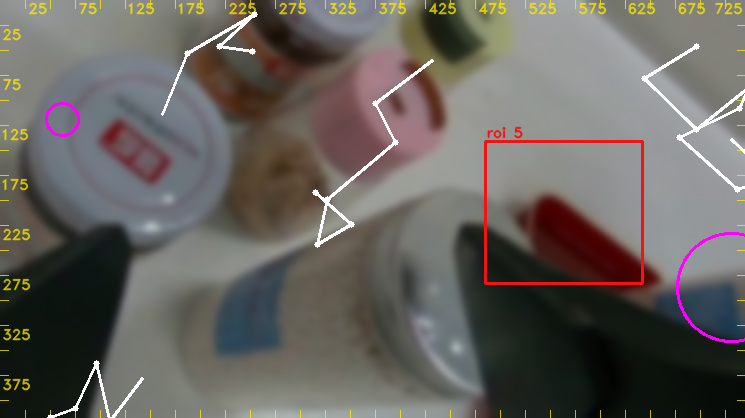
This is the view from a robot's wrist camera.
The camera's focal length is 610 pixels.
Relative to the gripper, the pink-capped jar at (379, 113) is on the right.
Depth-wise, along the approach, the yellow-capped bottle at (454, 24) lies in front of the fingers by 0.146 m.
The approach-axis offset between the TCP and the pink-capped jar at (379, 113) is 0.081 m.
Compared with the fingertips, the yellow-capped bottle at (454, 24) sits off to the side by 0.071 m to the right.
